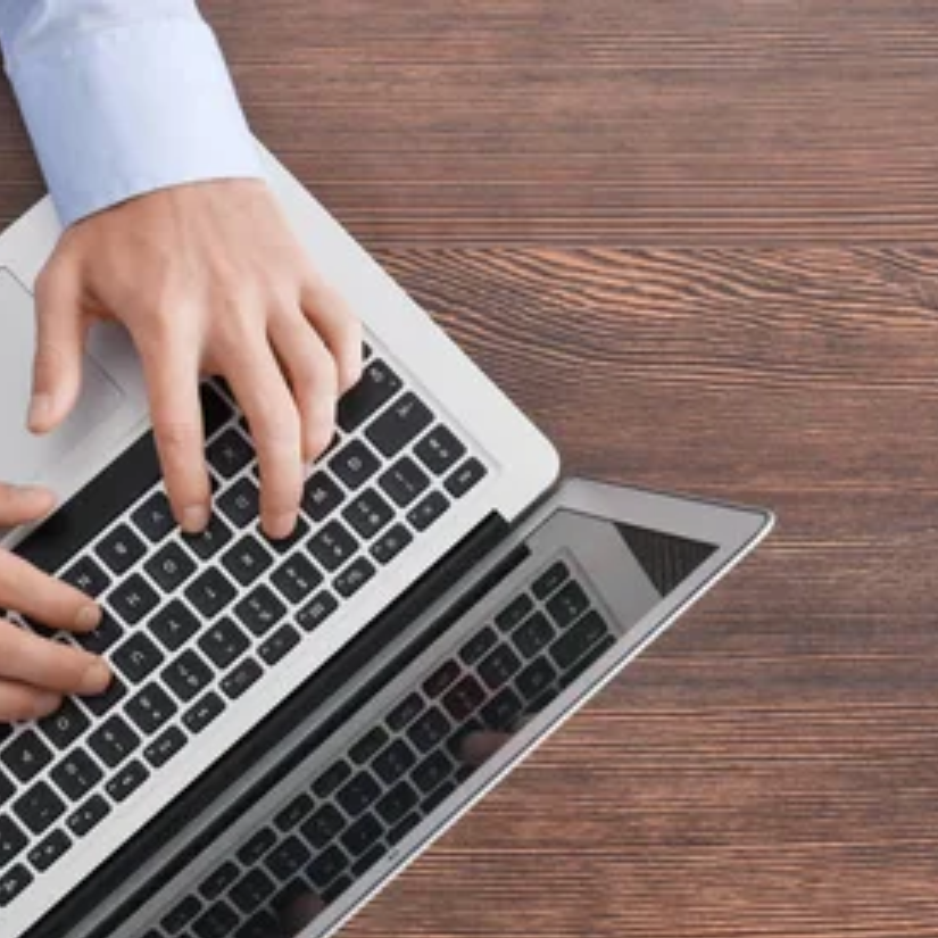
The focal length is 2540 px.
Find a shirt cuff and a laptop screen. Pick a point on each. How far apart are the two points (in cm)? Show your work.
Shirt cuff: pixel (131, 114), depth ~ 92.4 cm
Laptop screen: pixel (335, 827), depth ~ 91.8 cm
Gap in the image plane ~ 27.0 cm
Depth gap = 92.4 - 91.8 = 0.6 cm
Total distance = sqrt(gap in the image plane**2 + depth gap**2) = sqrt(27.0**2 + 0.6**2) = 27.0 cm
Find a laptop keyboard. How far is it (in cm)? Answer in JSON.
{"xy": [144, 639], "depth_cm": 90.6}
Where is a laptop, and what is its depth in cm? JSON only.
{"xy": [206, 700], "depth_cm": 90.4}
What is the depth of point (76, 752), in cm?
90.1
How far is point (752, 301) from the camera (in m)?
0.953
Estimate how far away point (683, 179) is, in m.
0.960
